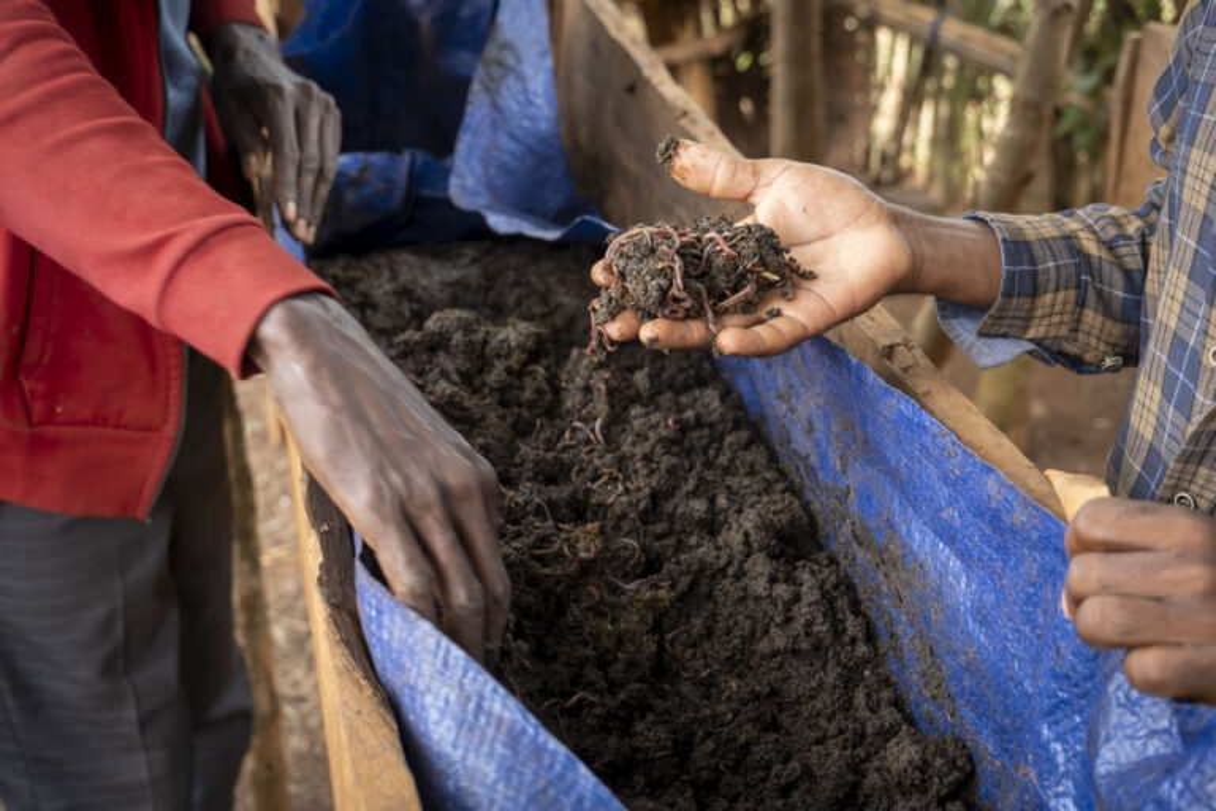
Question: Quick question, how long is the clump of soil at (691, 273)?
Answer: Approximately 12 centimeters.

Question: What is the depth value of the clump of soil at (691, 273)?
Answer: Approximately 79 centimeters.

